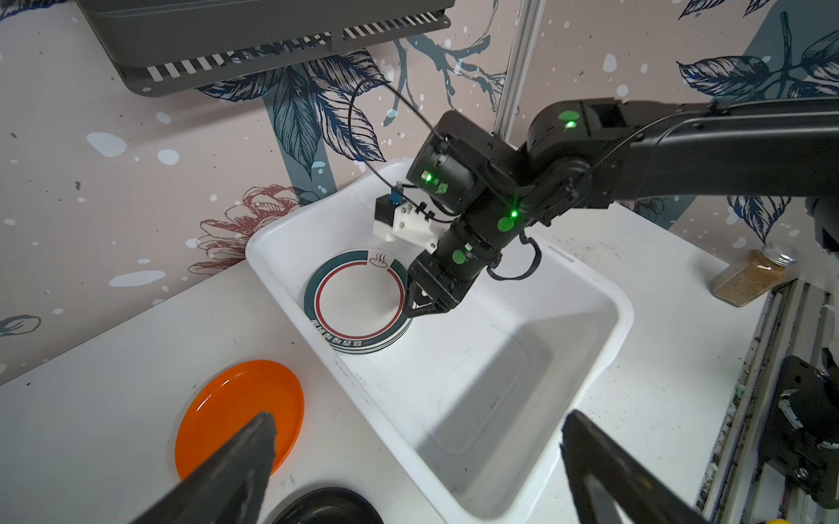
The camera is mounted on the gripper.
Q: Starting from the centre of the picture, which direction leads away from the orange plate at (258, 386), right or left?
A: right
Q: To shove the orange plate at (258, 386) toward the middle of the image, which side of it do you press on, right or left?
A: left
